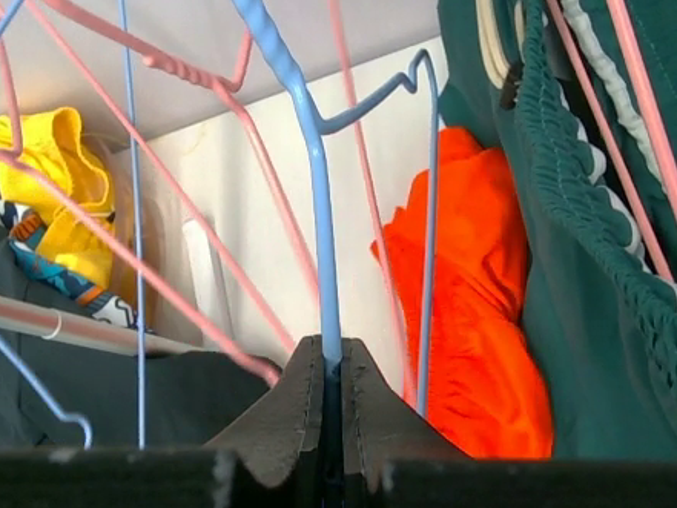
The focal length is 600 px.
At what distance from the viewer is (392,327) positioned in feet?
2.04

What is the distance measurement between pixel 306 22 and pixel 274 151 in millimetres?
165

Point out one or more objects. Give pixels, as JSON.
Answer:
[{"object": "thin blue wire hanger", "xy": [321, 230]}]

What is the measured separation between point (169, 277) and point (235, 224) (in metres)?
0.11

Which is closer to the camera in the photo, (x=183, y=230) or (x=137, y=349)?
(x=137, y=349)

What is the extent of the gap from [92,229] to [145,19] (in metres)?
0.24

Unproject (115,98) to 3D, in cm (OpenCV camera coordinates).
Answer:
(-27.0, -19.3, 73.9)

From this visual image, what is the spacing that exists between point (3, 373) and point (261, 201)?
339 millimetres

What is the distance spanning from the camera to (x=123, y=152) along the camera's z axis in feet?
2.64

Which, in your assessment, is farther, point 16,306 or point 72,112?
point 72,112

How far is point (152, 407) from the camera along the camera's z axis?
57.7cm

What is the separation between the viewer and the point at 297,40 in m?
0.66

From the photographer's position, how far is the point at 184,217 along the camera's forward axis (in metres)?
0.76

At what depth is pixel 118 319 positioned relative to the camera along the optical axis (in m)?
0.61

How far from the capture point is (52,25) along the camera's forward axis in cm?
59.9

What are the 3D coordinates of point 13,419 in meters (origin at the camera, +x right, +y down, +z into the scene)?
(-0.323, 0.164, 0.582)

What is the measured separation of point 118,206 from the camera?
2.404 ft
